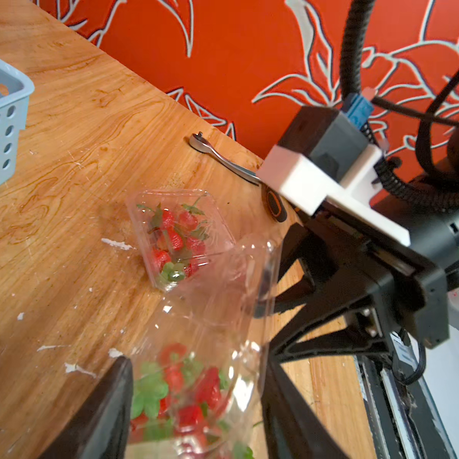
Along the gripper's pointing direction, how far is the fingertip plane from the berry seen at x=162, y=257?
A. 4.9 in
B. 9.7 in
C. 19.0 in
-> A.
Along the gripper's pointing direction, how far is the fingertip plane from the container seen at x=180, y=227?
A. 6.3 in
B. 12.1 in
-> A.
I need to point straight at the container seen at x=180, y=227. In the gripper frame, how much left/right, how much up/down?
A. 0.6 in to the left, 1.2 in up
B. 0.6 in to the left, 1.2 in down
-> B.
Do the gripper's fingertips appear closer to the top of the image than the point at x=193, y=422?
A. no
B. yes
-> B.
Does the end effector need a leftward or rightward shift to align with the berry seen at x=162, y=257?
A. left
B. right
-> A.
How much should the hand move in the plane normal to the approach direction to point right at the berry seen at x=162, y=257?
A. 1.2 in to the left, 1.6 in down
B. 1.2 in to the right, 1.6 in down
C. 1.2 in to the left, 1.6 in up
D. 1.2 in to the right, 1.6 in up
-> A.
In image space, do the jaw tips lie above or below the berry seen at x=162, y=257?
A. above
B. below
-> B.
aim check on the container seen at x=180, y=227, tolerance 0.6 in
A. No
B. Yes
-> A.
